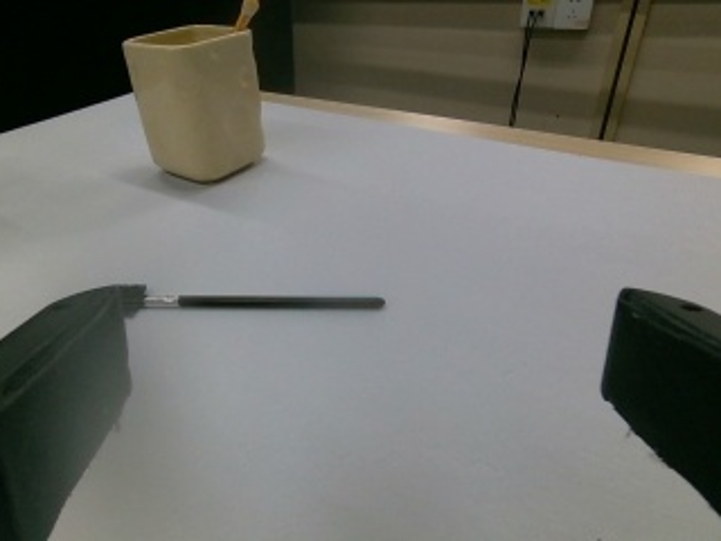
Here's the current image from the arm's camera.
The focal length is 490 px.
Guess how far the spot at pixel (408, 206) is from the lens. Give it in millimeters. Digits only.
361
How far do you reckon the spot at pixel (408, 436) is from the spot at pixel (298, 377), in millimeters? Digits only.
58
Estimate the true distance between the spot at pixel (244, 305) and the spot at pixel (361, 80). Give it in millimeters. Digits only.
1571
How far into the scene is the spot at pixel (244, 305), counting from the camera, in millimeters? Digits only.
270
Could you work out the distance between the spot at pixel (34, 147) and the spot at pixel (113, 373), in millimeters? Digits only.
543
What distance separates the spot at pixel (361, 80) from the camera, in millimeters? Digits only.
1688
